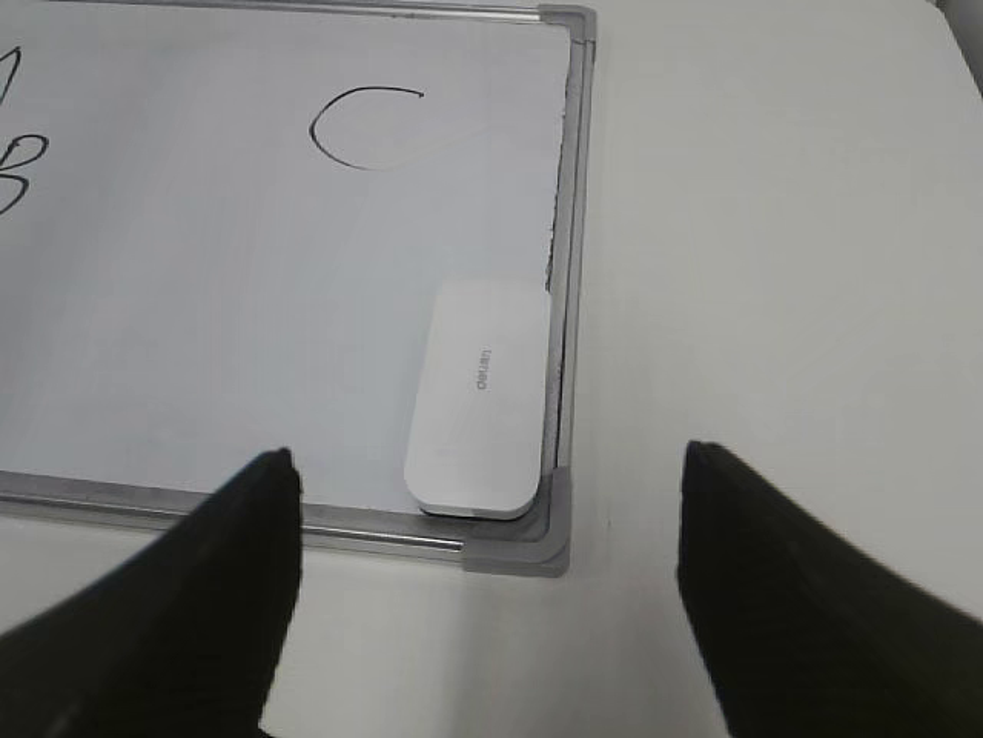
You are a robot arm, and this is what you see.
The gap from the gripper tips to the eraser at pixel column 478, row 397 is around 9 inches.
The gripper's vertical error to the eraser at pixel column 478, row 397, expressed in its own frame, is 4 inches down.
